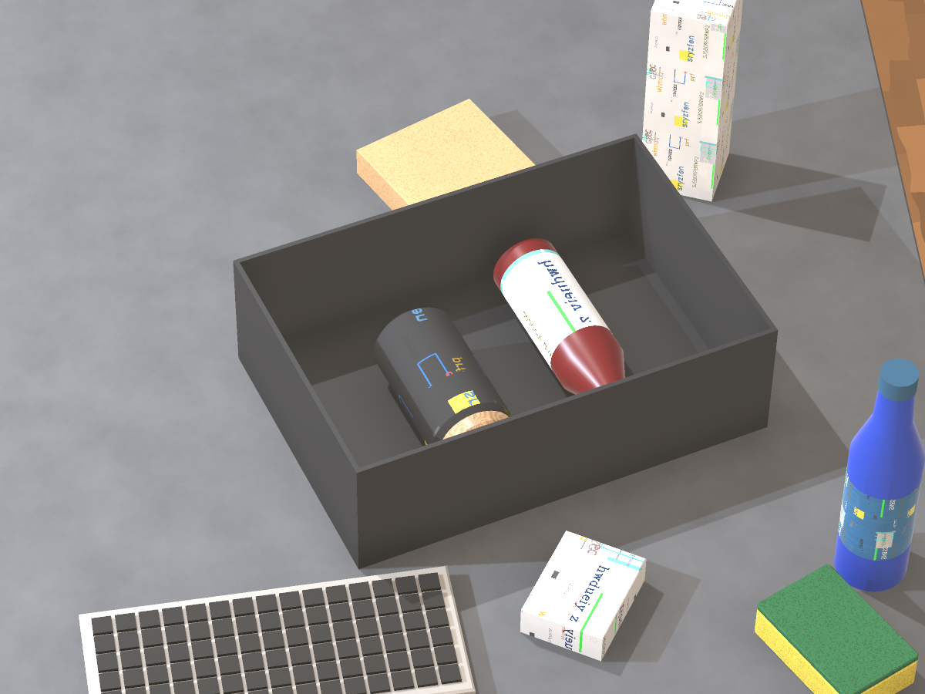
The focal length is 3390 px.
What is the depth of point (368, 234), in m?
2.894
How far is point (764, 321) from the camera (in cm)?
281.2
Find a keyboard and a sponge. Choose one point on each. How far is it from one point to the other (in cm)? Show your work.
Keyboard: at (287, 641), depth: about 270.3 cm
Sponge: at (835, 638), depth: about 268.7 cm
Gap across the image: about 43.5 cm
Depth gap = 270.3 - 268.7 = 1.6 cm
Distance = sqrt(gap across the image^2 + depth gap^2) = sqrt(43.5^2 + 1.6^2) = 43.5 cm
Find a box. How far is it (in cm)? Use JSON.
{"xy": [691, 90], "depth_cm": 298.6}
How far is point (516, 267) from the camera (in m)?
2.936
